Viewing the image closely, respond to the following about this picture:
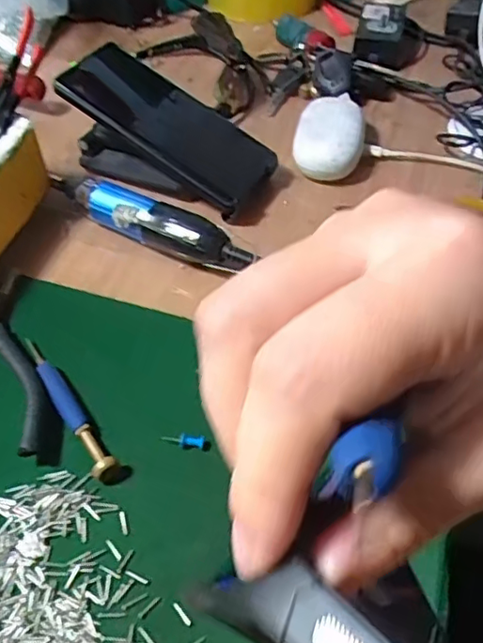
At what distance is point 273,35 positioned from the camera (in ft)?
2.104

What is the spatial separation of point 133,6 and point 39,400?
50.8 cm

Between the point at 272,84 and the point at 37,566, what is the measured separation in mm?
477

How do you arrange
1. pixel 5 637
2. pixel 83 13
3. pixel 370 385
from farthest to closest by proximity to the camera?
1. pixel 83 13
2. pixel 5 637
3. pixel 370 385

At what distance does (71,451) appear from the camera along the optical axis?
1.057 feet

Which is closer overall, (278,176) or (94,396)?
(94,396)

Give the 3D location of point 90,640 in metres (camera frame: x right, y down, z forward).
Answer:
(-0.067, 0.142, 0.263)

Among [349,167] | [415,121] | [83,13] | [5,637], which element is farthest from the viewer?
[83,13]

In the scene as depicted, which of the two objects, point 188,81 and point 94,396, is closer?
point 94,396

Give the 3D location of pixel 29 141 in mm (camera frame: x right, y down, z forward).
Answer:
(-151, -129, 423)

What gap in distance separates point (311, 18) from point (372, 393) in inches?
27.84

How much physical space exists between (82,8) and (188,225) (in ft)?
1.381

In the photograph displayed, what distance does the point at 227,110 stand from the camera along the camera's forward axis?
0.535 meters

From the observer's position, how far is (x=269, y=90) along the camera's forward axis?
0.577 meters

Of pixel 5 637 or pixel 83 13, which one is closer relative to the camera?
pixel 5 637

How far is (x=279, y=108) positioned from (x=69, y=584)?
455 millimetres

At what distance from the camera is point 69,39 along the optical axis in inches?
25.57

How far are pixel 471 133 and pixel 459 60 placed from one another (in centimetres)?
15.0

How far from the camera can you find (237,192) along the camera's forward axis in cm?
45.5

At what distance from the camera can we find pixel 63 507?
0.996 ft

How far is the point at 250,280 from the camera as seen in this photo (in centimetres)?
11.7

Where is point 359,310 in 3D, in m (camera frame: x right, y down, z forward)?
(0.020, -0.002, 0.100)

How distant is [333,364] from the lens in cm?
9.8
